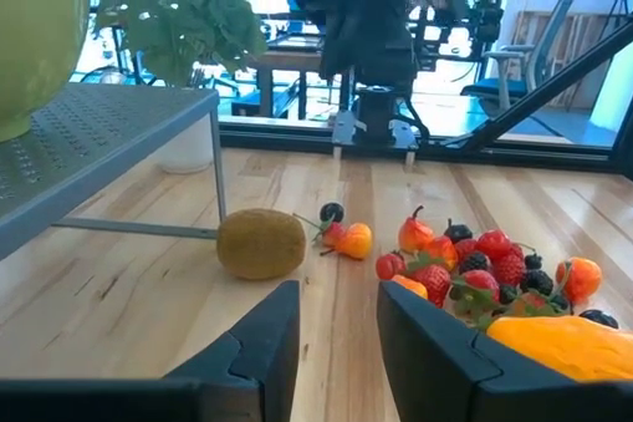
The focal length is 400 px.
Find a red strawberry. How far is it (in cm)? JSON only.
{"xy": [509, 268], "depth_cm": 32.8}
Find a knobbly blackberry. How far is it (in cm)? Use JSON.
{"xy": [536, 280], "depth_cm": 31.6}
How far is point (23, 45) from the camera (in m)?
0.168
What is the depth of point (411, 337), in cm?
8.1
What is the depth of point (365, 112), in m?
0.582
